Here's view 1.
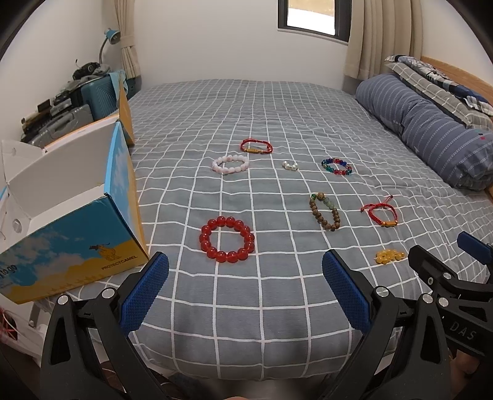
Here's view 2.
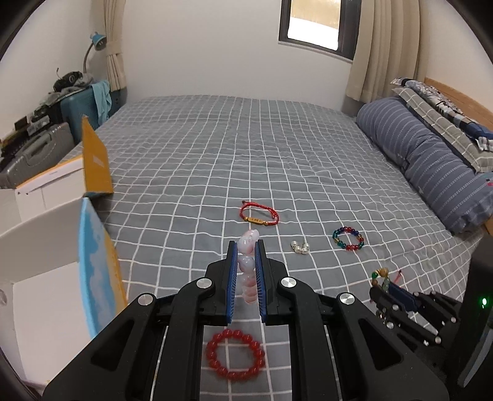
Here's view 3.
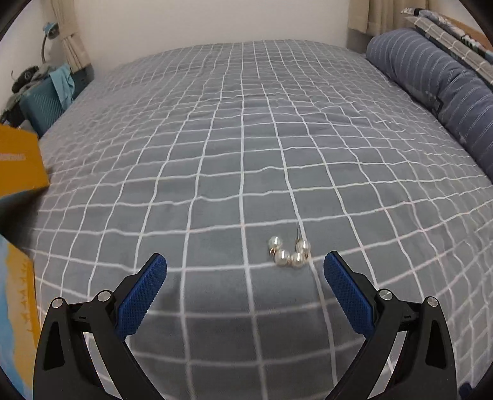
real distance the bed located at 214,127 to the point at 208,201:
6.1 in
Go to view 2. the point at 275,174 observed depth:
20.1 in
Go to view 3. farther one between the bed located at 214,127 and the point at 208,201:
the bed located at 214,127
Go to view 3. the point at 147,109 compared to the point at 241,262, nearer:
the point at 241,262
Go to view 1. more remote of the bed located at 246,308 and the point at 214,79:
the point at 214,79
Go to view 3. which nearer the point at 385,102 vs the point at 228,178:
the point at 228,178
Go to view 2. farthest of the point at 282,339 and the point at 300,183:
the point at 300,183
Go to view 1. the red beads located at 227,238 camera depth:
9.9 in
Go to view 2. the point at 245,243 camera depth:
5.0 in
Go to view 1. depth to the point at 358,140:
21.5 in
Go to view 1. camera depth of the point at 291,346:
5.7 in
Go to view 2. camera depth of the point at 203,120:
31.6 in
